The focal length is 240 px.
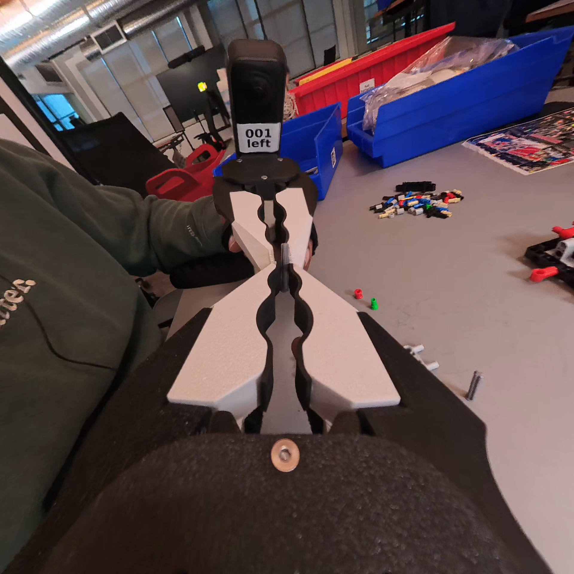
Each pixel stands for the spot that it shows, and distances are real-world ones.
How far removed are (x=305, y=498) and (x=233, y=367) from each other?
0.037m

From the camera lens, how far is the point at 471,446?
5.5 cm

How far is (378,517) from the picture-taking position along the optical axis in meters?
0.042

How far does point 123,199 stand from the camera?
1.184ft

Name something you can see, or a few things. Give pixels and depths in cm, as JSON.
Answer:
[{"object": "green bush", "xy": [374, 303], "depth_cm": 22.8}, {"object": "red bush", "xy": [358, 293], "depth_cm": 24.3}, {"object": "red bin", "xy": [372, 77], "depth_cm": 64.4}, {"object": "booklet", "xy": [528, 146], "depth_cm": 35.0}]

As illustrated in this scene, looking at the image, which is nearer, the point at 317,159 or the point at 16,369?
the point at 16,369

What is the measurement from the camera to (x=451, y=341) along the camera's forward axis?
0.612 ft

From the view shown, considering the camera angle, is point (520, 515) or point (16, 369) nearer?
point (520, 515)

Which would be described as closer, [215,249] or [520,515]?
[520,515]

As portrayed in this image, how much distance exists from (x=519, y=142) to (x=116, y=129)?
1.358 meters

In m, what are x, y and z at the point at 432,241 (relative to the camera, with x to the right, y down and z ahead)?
(0.165, -0.051, 0.274)

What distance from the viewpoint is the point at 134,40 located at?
15.944ft

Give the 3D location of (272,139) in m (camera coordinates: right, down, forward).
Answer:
(-0.014, -0.139, 0.227)

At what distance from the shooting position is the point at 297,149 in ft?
2.093

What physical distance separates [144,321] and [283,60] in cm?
30.7

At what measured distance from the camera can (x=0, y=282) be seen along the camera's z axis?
0.624 feet

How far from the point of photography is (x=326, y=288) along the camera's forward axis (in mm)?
108

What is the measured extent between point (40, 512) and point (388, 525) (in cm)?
22.3
